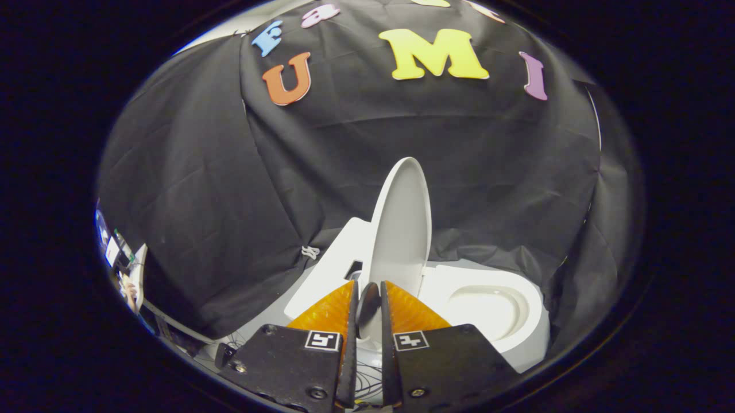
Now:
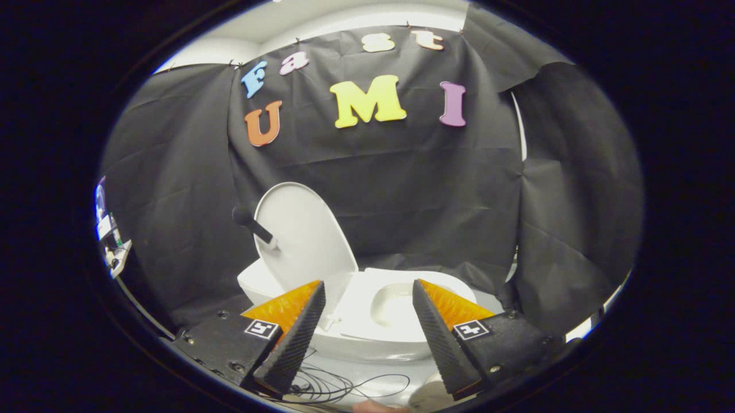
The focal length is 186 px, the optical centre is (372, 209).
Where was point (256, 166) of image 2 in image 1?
[284, 128]
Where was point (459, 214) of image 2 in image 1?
[529, 196]
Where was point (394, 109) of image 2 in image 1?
[473, 67]
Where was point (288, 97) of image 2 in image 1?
[318, 47]
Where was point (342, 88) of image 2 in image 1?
[396, 35]
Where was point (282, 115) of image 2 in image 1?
[313, 67]
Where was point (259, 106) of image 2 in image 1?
[279, 62]
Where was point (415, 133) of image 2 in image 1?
[497, 98]
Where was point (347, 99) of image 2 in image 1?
[406, 47]
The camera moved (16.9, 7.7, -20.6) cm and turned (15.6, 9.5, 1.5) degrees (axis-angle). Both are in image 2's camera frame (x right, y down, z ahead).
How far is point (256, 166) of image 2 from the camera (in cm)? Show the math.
Match in image 1: (284, 128)
Lens distortion: too large to triangulate
Estimated depth ~ 109.5 cm
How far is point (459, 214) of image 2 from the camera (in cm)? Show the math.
Match in image 1: (529, 196)
Lens distortion: too large to triangulate
Estimated depth ~ 102.3 cm
